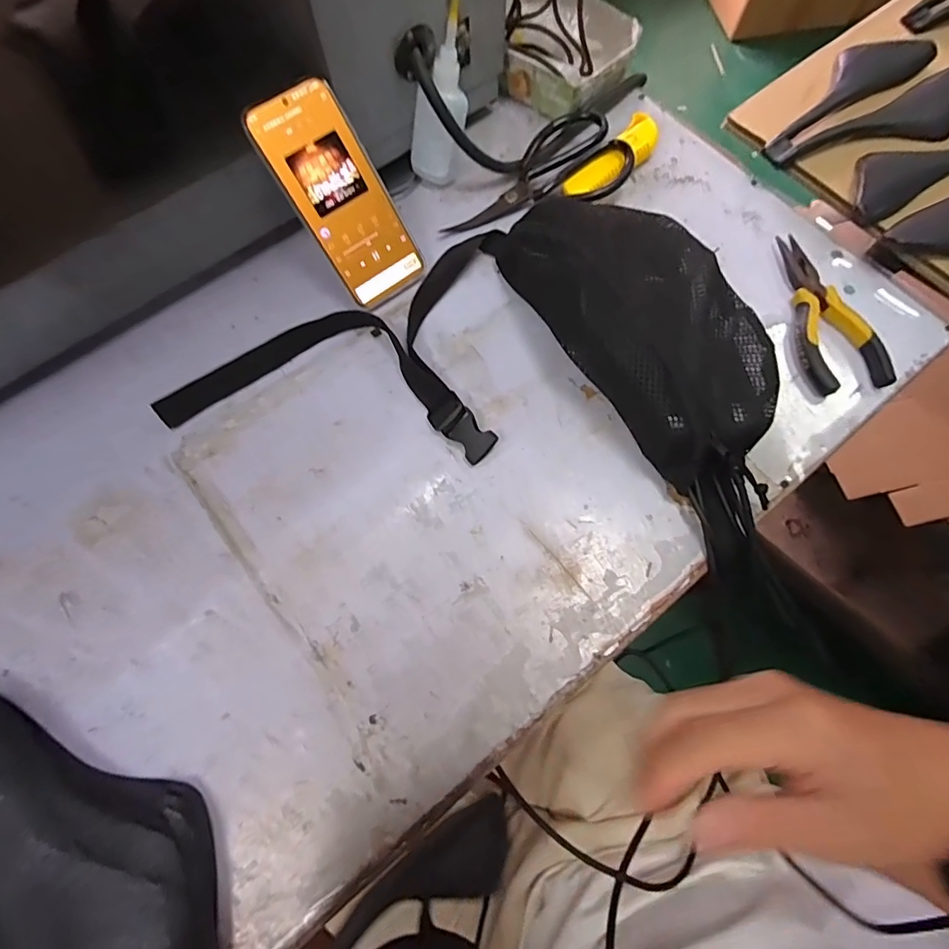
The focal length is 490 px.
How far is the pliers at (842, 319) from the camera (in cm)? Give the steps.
Edges: (791, 235), (873, 385)
Actual span parallel to the image plane ≈ 14.8 cm
Span in the image = √((873 − 791)² + (385 − 235)²) = 171 px
Depth = focal length × actual span / span in the image = 490 × 14.8 / 171 = 42.4 cm
